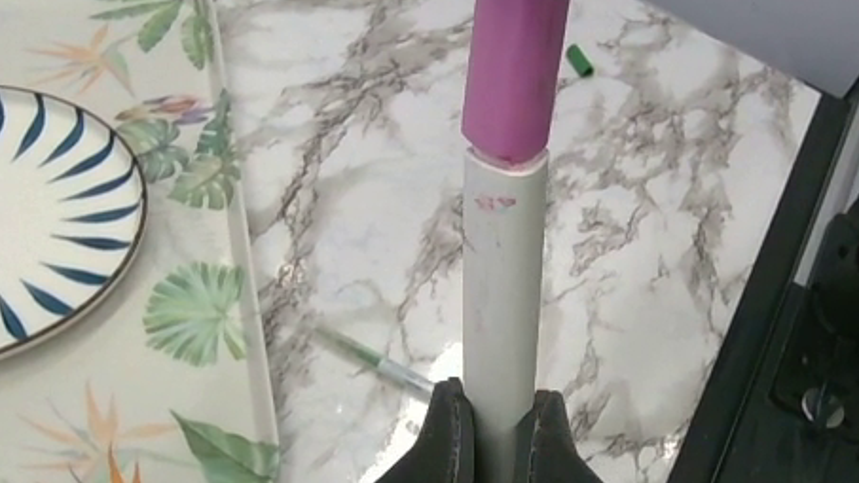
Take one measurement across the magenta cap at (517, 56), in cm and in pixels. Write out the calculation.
Real size ≈ 1.2 cm
Edge pixels: (470, 49), (558, 62)
Apparent size = √((558 − 470)² + (62 − 49)²) = 89 px
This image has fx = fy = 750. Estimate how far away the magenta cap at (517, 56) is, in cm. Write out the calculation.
Depth = focal length × real size ÷ apparent size = 750 × 1.2 ÷ 89 = 10.1 cm
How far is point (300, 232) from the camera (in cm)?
49.0
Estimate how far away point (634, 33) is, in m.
0.683
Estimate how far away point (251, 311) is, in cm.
43.9
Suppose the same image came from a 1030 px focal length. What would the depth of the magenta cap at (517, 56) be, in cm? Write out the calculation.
Depth = focal length × real size ÷ apparent size = 1030 × 1.2 ÷ 89 = 13.9 cm
